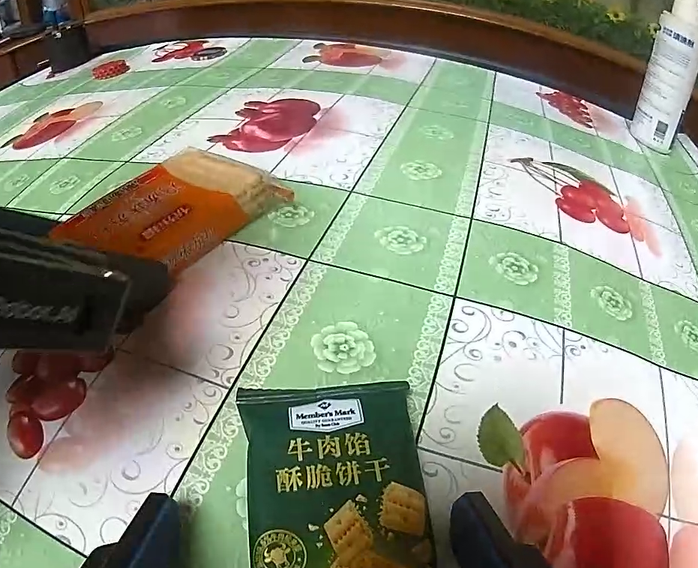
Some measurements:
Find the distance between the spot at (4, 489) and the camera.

~10.4 centimeters.

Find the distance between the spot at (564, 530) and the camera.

~10.9 centimeters.

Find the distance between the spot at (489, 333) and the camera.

~16.3 centimeters.

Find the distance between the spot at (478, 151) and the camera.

~27.4 centimeters.

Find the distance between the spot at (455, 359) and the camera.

~15.3 centimeters.

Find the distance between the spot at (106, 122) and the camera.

~30.7 centimeters.

